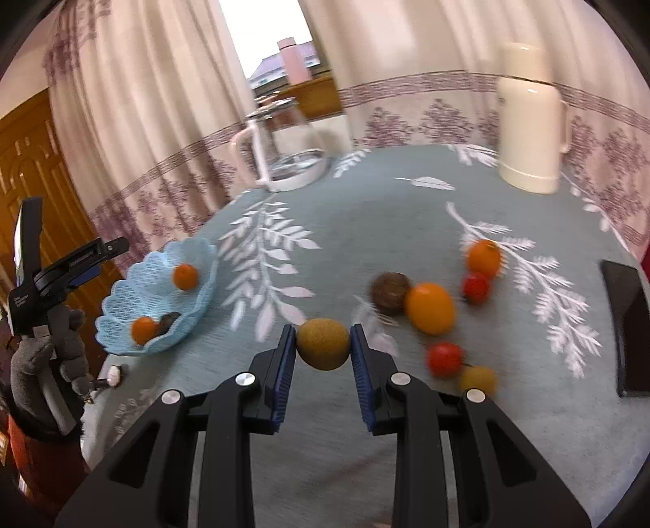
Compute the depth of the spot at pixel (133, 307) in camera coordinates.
12.2 inches

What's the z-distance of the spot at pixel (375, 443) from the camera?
5.4 inches

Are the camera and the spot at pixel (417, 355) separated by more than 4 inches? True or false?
true

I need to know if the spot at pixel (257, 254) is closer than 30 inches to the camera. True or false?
true

